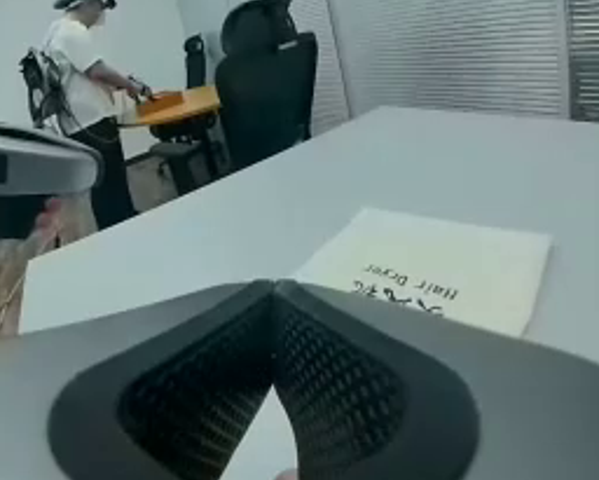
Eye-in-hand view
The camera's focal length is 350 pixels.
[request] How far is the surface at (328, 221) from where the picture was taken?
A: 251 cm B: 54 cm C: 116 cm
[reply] B
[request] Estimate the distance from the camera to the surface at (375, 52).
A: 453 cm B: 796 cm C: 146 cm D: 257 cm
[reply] C
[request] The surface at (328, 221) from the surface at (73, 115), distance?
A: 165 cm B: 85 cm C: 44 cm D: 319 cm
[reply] A
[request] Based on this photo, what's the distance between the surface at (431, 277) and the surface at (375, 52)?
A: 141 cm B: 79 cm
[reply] A
